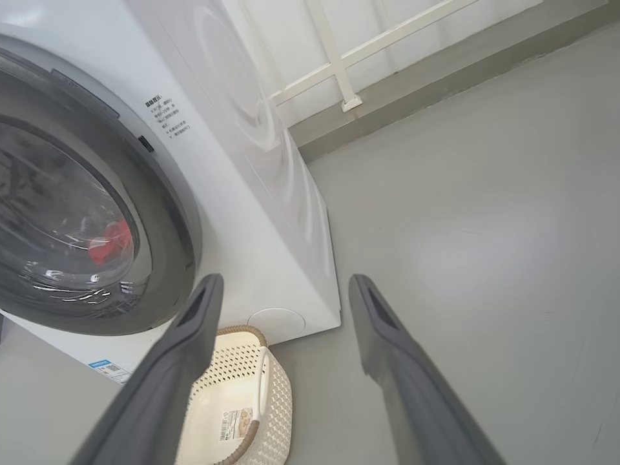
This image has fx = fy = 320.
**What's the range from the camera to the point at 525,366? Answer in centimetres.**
Roughly 45.0 cm from the viewpoint.

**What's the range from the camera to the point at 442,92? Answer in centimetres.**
Roughly 104.2 cm from the viewpoint.

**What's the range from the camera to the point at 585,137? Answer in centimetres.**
Roughly 69.3 cm from the viewpoint.

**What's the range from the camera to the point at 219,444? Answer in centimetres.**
Roughly 54.9 cm from the viewpoint.

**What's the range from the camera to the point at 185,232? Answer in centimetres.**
Roughly 39.2 cm from the viewpoint.

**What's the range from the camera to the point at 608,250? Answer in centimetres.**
Roughly 51.5 cm from the viewpoint.

